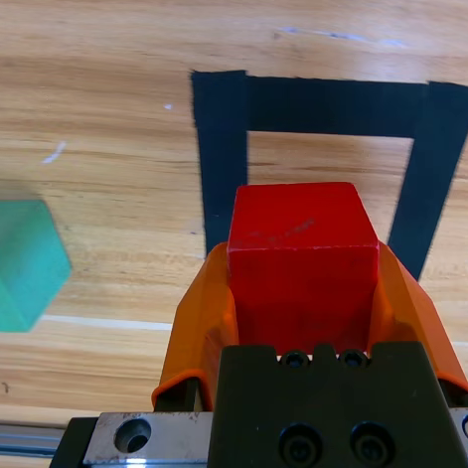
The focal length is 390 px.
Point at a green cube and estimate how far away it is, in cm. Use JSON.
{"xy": [12, 261], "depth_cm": 15.0}
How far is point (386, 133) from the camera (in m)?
0.15
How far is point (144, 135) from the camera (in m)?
0.15
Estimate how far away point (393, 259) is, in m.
0.12
